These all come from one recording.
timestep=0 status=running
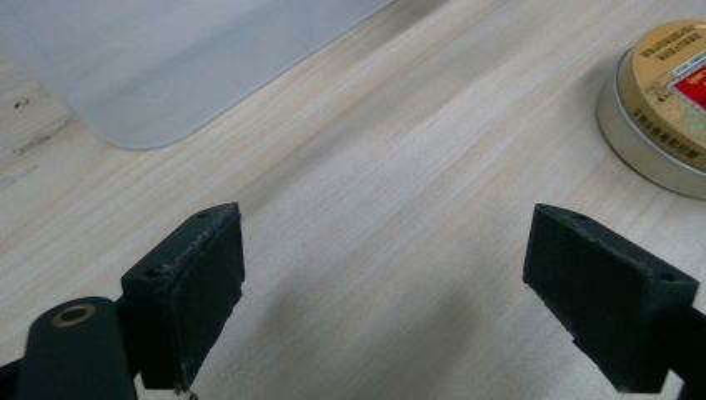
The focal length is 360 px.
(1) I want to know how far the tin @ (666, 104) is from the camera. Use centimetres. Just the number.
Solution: 12.3
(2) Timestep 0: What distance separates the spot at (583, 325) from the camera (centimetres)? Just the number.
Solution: 7.6
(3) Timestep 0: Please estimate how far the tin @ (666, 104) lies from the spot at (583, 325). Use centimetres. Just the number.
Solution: 9.6
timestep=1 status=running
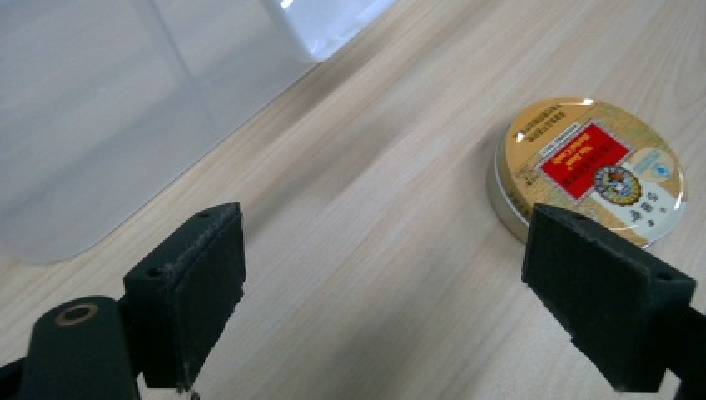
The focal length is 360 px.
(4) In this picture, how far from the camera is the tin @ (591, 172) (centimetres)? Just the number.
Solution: 14.1
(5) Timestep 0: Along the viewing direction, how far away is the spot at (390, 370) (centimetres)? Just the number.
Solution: 11.0
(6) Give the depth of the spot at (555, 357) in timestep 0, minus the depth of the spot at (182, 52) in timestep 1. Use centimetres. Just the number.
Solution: -8.6
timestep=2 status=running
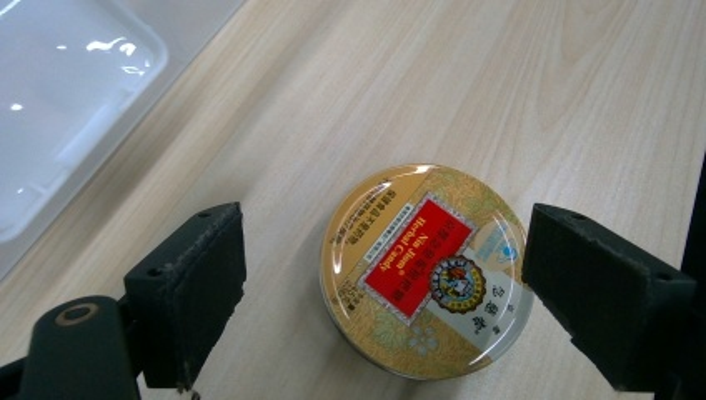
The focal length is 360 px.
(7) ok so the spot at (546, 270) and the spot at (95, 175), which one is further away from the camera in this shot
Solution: spot at (95, 175)
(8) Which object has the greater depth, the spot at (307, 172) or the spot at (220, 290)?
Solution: spot at (307, 172)
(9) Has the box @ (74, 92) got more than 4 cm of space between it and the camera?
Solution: Yes
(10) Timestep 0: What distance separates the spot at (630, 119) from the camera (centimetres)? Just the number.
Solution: 13.0
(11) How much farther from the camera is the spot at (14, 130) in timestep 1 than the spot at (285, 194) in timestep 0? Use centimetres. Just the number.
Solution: 3.7
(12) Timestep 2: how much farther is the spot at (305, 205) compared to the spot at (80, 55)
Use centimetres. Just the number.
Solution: 5.0
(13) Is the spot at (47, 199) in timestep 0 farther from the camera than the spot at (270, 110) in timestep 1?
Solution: No
